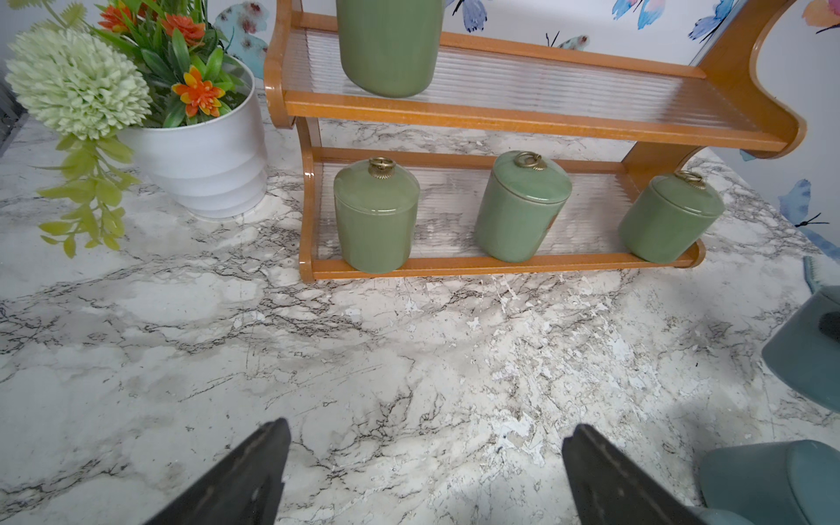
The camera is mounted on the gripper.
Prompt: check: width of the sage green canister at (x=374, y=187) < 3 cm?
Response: no

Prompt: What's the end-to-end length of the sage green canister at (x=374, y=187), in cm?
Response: 9.9 cm

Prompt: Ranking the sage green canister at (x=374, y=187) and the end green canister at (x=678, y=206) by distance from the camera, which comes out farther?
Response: the end green canister

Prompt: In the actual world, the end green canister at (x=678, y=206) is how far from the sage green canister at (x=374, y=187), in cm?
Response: 31.3 cm

